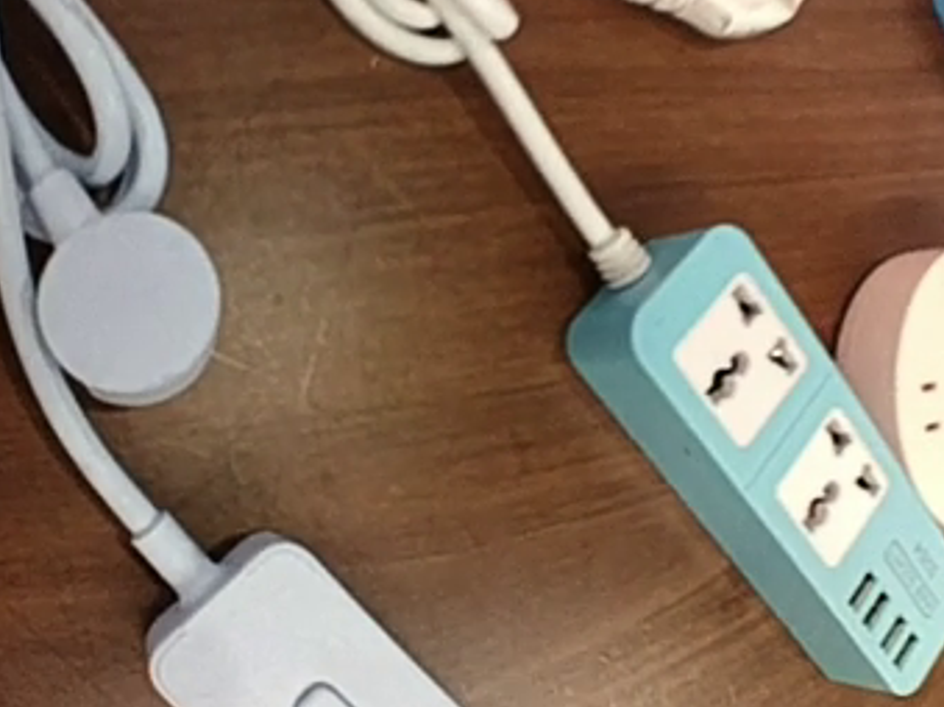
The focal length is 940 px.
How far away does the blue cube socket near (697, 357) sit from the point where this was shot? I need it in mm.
approx. 231 mm
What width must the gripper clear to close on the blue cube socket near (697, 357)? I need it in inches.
approx. 2.2 in
